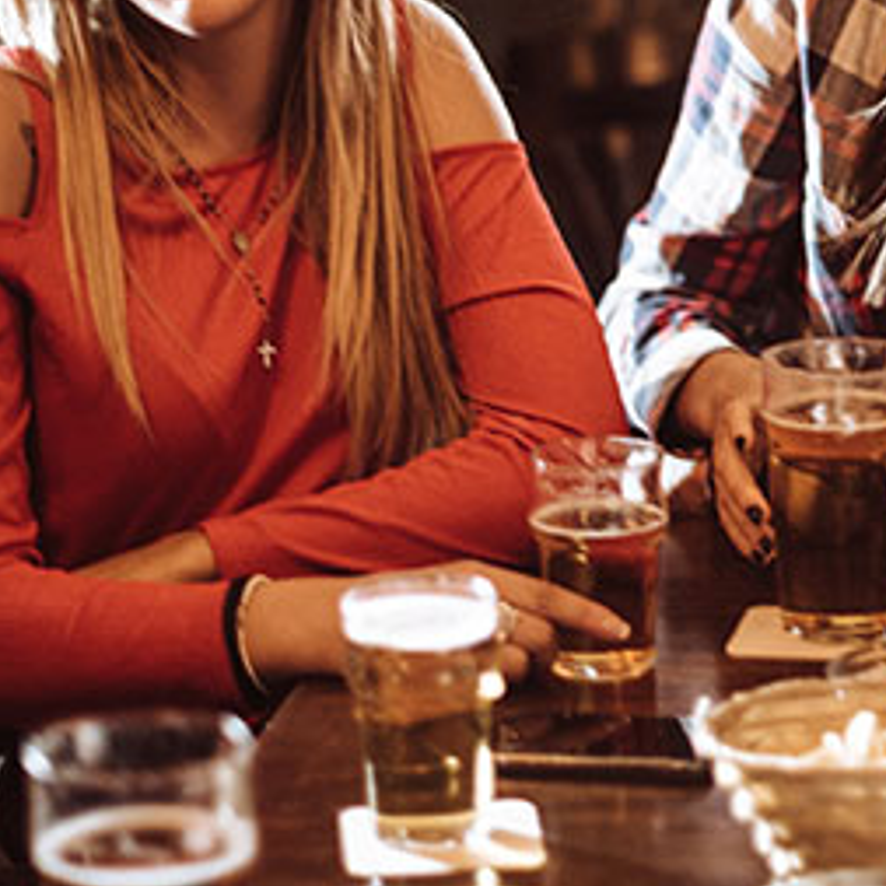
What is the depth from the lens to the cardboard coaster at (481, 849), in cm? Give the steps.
Edge pixels: (338, 847), (544, 833)
Real size parallel to the image plane ~ 10.9 cm
Size in the image = sqrt((544 - 338)**2 + (847 - 833)**2) = 206 px
Focal length ~ 3040 px
Depth = focal length * real size / size in the image = 3040 * 10.9 / 206 = 160.9 cm
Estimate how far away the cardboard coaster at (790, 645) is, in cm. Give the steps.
Edge pixels: (725, 642), (858, 647)
Real size parallel to the image plane ~ 8.4 cm
Size in the image = sqrt((858 - 725)**2 + (647 - 642)**2) = 133 px
Depth = focal length * real size / size in the image = 3040 * 8.4 / 133 = 192.0 cm
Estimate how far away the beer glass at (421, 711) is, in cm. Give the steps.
Edge pixels: (423, 572), (423, 848)
Real size parallel to the image plane ~ 14.7 cm
Size in the image = 848 - 572 = 276 px
Depth = focal length * real size / size in the image = 3040 * 14.7 / 276 = 161.9 cm
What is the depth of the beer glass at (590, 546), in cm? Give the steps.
Edge pixels: (599, 438), (598, 684)
Real size parallel to the image plane ~ 15.1 cm
Size in the image = sqrt((599 - 598)**2 + (684 - 438)**2) = 246 px
Depth = focal length * real size / size in the image = 3040 * 15.1 / 246 = 186.6 cm
